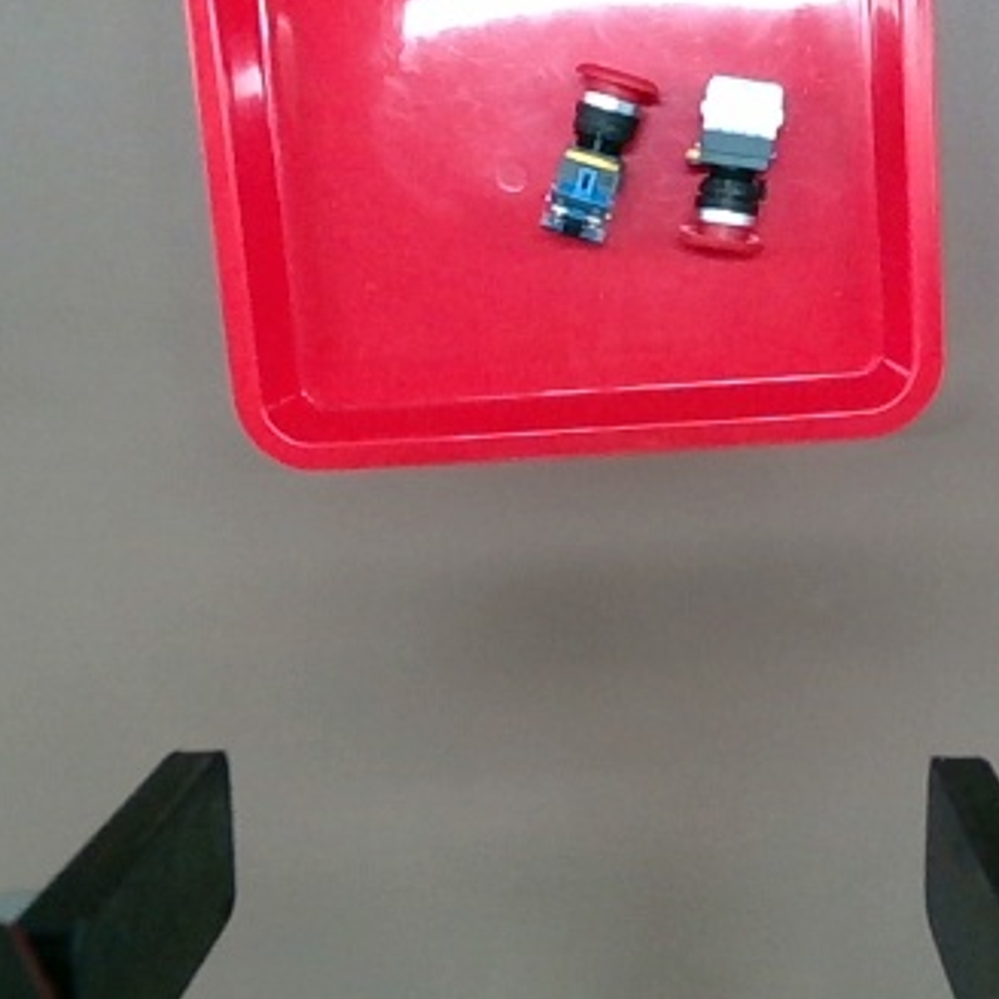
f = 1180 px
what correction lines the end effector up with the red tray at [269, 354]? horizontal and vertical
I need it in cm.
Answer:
To face the red tray at [269, 354] head-on, the hand should translate 17.5 centimeters left and 1.9 centimeters up.
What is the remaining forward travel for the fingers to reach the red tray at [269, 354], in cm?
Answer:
The forward distance from the fingertips along the gripper's axis to the red tray at [269, 354] is 39.7 centimeters.
